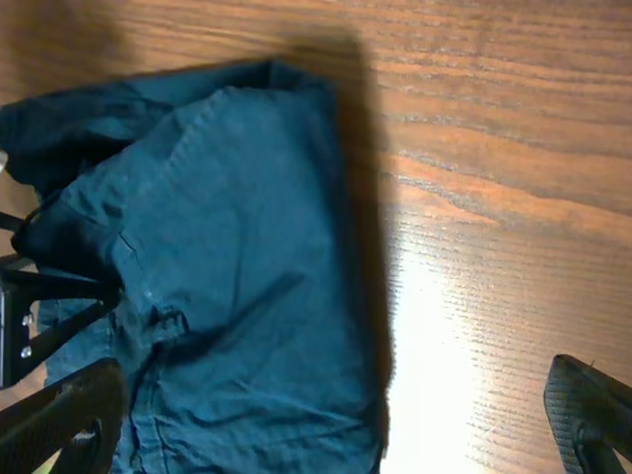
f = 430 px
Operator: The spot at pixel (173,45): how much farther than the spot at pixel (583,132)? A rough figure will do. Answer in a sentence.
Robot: It's 2 inches deeper.
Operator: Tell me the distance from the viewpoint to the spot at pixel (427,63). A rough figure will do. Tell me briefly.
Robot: Close to 9 inches.
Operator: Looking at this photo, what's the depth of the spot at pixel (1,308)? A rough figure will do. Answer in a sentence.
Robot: It's about 9 inches away.
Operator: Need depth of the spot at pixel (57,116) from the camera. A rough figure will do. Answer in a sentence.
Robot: The spot at pixel (57,116) sits about 12 inches away.
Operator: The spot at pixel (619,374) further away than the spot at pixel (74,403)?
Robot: Yes.
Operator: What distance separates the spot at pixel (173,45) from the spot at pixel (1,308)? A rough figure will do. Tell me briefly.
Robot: 7 inches
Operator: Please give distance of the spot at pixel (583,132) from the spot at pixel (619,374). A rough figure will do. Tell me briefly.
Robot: Best guess: 6 inches.
